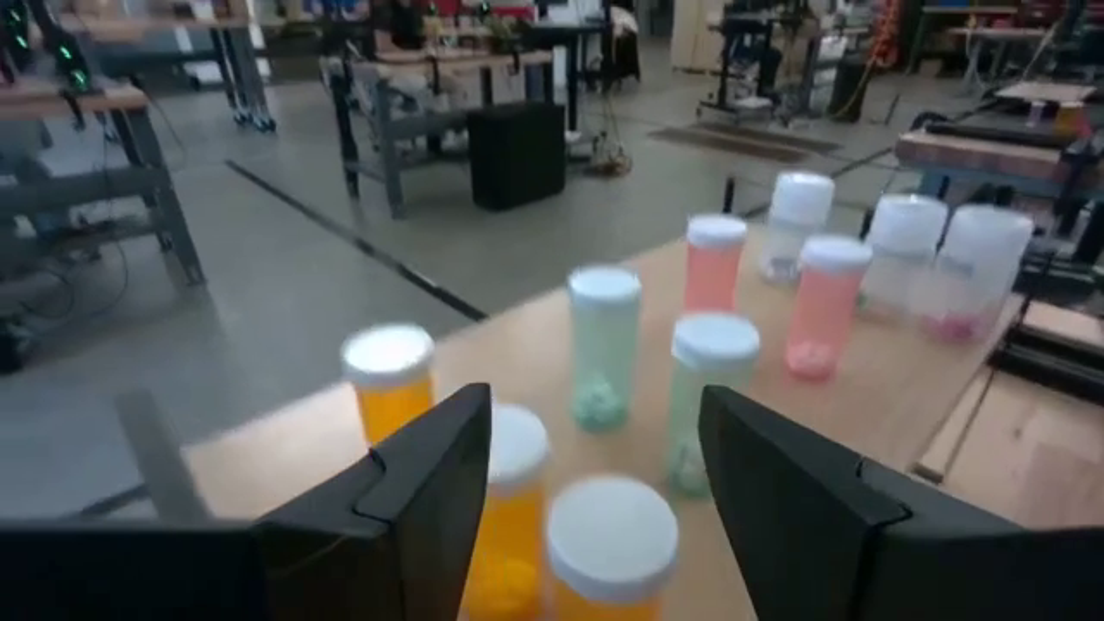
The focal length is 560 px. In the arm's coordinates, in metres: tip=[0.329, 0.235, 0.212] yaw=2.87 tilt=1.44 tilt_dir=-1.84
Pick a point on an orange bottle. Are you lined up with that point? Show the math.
Orange bottle: at (608, 552)
Where the gripper would land if lowered straight down: (603, 497)
Error right in the image ≈ 0.000 m
Error up in the image ≈ -0.014 m
Image right, in the arm's axes = (cos(yaw), sin(yaw)) = (cos(2.87), sin(2.87)) = (-0.963, 0.268)
Image up, in the arm's axes = (-sin(yaw), cos(yaw)) = (-0.268, -0.963)
Move = error right × image right + error up × image up = 0.000 × (-0.963, 0.268) + (-0.014) × (-0.268, -0.963) = (0.004, 0.013) m
Target = tip + move = (0.329, 0.235) + (0.004, 0.013) = (0.333, 0.248) m
Distance to move = √(0.004² + 0.013²) = 0.014 m
Lined up (within 0.02 m)? 0.014 < 0.02, so yes
